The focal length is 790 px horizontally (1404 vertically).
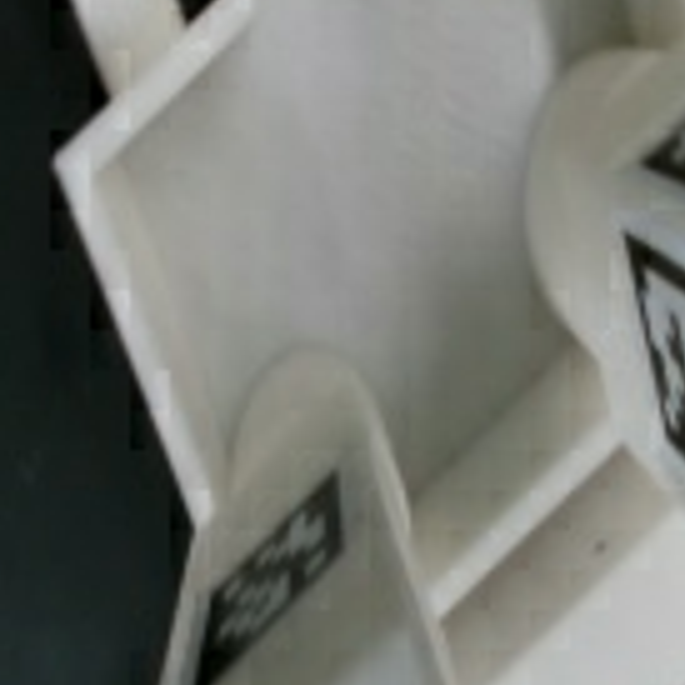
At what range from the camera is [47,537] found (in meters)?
0.16

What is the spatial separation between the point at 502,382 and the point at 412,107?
38 mm

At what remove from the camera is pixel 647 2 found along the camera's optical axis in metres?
0.15

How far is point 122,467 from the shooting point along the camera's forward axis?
162mm

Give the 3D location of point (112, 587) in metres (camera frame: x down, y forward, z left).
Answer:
(0.029, 0.165, 0.047)

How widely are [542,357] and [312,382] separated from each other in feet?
0.16

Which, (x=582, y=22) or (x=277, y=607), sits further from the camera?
(x=582, y=22)

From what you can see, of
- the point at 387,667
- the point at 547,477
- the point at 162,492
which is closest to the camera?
the point at 387,667

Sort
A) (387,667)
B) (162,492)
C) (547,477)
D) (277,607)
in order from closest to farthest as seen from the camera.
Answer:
(387,667)
(277,607)
(547,477)
(162,492)

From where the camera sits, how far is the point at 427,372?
163 millimetres

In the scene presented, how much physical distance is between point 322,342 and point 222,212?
0.080ft

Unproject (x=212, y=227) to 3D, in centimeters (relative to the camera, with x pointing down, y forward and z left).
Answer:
(-1.3, 15.6, 2.5)

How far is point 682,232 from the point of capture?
9.6cm

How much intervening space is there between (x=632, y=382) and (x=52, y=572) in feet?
0.38

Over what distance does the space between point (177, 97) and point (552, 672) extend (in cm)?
9.3

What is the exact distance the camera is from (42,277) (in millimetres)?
156

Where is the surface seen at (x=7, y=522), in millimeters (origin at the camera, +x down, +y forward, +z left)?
(20, 161, 67)

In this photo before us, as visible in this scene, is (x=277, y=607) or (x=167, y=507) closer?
(x=277, y=607)

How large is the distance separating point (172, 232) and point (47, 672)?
59 millimetres

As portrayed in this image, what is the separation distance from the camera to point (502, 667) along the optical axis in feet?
0.47

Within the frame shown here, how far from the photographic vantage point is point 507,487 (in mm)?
146

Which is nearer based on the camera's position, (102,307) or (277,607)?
(277,607)

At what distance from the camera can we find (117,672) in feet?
0.55
